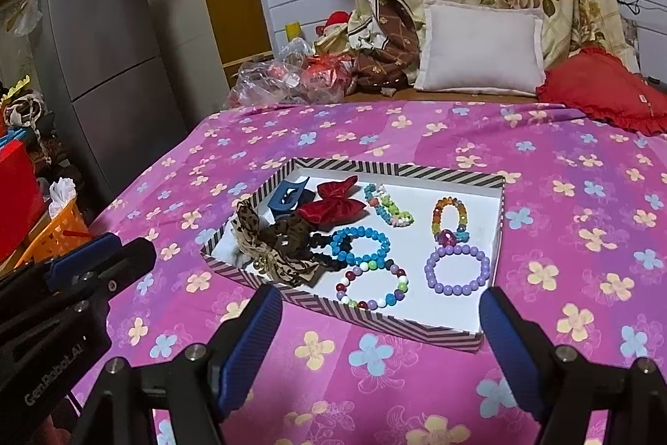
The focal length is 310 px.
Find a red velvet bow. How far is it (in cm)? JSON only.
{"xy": [334, 209], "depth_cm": 38.3}
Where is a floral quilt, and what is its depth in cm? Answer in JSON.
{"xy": [633, 248], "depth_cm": 27.2}
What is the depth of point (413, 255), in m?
0.332
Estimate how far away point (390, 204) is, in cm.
39.3
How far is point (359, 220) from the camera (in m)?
0.389
